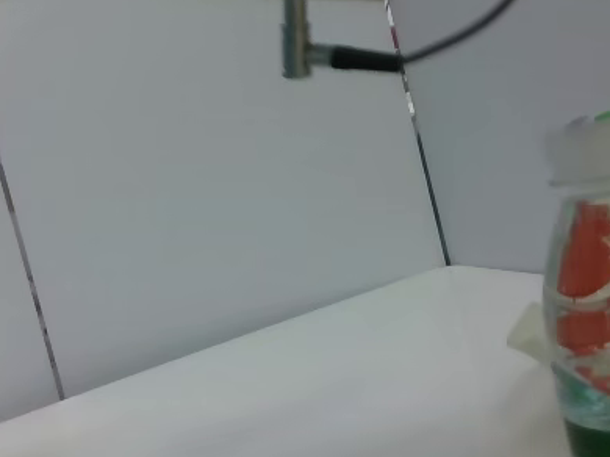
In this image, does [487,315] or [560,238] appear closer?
[560,238]

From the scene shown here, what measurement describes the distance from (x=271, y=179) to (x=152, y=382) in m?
0.228

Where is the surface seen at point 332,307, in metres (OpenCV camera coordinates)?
(0.027, 0.078, 0.941)

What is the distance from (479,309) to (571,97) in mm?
189

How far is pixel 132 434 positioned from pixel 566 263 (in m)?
0.461

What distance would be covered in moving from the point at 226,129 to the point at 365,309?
21.6cm

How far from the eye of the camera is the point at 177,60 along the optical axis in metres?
0.878

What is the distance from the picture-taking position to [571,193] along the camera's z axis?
31.2cm

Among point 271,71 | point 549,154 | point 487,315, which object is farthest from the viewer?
point 271,71

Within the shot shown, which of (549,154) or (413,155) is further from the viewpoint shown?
(413,155)

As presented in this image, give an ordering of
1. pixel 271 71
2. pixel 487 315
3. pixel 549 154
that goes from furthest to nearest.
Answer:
pixel 271 71 > pixel 487 315 > pixel 549 154

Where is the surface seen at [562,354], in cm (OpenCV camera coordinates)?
(8.4, 4.1, 31.9)

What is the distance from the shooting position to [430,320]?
809 mm

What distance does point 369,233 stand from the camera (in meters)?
0.964

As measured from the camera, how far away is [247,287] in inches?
36.13

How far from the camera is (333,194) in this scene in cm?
94.6

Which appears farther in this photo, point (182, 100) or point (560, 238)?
point (182, 100)

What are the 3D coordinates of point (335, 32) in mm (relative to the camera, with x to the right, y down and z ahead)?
(31, -196, 935)

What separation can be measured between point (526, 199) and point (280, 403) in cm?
31.1

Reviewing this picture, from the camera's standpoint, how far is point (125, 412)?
0.757m

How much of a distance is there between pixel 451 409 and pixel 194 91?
1.384 ft

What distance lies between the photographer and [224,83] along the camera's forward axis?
2.940 feet

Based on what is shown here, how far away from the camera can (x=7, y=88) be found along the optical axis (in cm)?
82.3
